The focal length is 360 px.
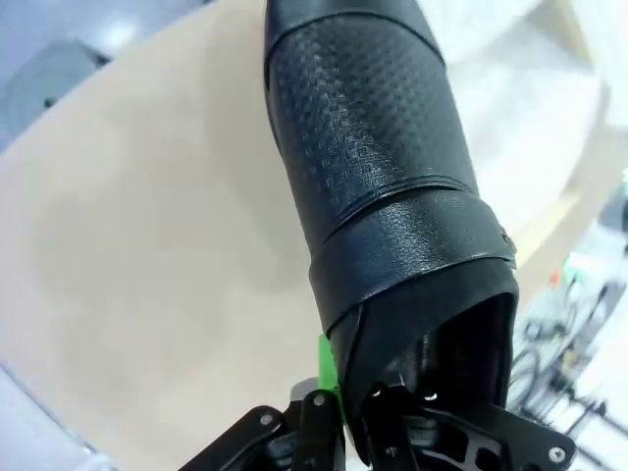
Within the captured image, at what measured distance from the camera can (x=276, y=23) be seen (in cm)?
11.5

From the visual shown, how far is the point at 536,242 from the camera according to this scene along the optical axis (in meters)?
0.467

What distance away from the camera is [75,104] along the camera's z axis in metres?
0.263

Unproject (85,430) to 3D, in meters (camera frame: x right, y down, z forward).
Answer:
(-0.288, 0.235, 0.335)

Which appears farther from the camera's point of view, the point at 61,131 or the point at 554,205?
the point at 554,205

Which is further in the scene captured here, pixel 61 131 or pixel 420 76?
pixel 61 131

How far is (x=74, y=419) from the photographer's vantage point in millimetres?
327

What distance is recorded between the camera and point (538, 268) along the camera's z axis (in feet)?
1.763

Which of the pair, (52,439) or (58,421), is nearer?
(58,421)

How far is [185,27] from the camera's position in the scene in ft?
0.925

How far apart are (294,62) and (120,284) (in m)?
0.298

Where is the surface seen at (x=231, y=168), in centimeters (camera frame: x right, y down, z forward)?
(-8.2, -7.1, 33.2)

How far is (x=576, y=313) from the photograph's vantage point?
2.793 feet

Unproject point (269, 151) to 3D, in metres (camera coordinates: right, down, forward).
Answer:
(-0.046, -0.089, 0.341)

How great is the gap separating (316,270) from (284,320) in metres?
0.295

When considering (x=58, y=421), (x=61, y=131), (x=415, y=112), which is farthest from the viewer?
(x=58, y=421)

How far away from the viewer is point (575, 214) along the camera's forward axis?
55.0 cm

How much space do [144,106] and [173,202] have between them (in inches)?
3.80

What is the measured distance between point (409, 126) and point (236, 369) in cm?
35.6

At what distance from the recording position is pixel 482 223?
9.8cm

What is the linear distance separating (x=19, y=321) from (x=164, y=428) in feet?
0.709

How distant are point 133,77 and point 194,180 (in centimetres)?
11.8

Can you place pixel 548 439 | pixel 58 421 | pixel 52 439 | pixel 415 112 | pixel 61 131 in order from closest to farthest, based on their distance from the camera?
pixel 548 439
pixel 415 112
pixel 61 131
pixel 58 421
pixel 52 439
